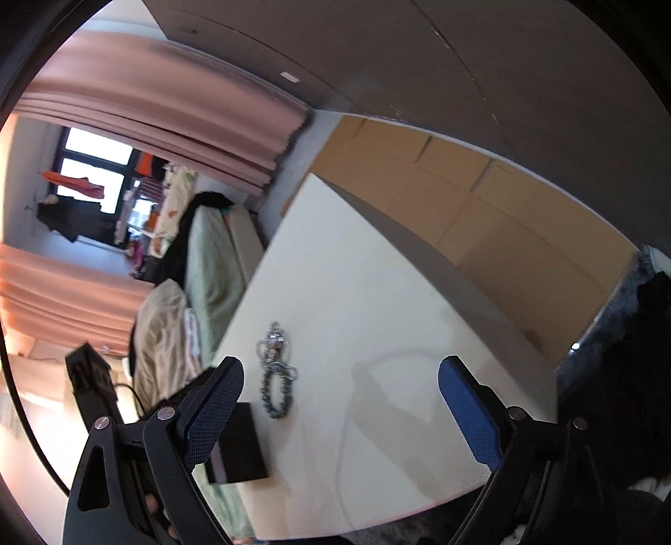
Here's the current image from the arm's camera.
What's the depth of the spot at (425, 291) in this frame, in feet?
Answer:
0.5 ft
please estimate depth for the spot at (261, 148)
(in feet)
Answer:
4.7 ft
The spot at (208, 435) or the spot at (216, 132): which one is nearer the camera?
Answer:
The spot at (208, 435)
